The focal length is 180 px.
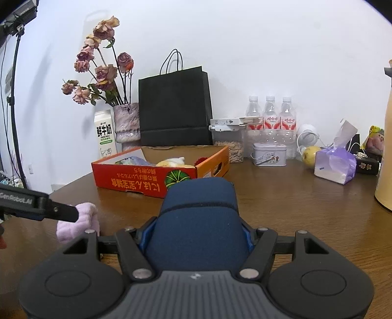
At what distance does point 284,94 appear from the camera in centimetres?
55.8

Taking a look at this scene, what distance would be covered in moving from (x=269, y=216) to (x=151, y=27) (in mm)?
829

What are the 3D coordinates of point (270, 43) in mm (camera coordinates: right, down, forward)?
(274, -495, 501)

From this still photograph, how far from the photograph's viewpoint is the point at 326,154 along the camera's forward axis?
0.373 m

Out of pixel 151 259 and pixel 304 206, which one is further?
pixel 304 206

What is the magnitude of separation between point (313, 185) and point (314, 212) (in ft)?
0.424

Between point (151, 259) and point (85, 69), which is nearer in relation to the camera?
point (151, 259)

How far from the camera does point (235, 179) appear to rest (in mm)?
443

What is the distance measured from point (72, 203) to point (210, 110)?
1.693 feet

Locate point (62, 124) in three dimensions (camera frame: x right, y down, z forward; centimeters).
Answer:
(-81.8, -32.1, 85.4)

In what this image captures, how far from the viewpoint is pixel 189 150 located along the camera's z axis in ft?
1.831

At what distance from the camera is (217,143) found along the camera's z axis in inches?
23.20

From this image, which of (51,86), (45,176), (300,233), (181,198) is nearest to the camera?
(300,233)

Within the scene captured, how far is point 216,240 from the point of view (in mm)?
93

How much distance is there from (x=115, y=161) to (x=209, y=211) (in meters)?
0.486

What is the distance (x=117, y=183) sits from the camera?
1.368ft

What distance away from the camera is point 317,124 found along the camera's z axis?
21.95 inches

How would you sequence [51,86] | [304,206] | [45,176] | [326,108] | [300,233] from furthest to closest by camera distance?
[45,176]
[51,86]
[326,108]
[304,206]
[300,233]

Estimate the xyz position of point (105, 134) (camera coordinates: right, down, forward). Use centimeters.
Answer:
(-34.5, -16.4, 61.9)

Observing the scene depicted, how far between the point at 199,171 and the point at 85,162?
2.803 ft

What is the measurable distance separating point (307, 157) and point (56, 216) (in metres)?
0.569

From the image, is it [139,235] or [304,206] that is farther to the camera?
[304,206]

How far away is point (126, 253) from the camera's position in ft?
0.224
